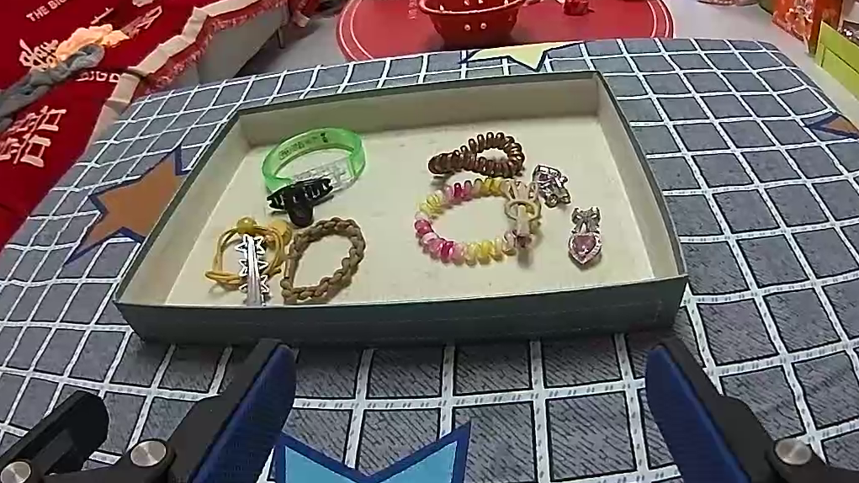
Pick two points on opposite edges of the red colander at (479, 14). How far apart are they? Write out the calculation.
True size ≈ 14.4 cm
Opposite edges: (429, 17), (518, 13)
Size in the image = √((518 − 429)² + (17 − 13)²) = 89 px
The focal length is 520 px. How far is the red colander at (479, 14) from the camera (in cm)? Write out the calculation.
Depth = focal length × true size / size in the image = 520 × 14.4 / 89 = 84.1 cm
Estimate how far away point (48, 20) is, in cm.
127.6
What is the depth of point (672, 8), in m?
2.204
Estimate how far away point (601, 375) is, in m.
0.214
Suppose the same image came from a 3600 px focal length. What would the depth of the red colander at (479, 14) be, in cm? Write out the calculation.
Depth = focal length × true size / size in the image = 3600 × 14.4 / 89 = 582.5 cm
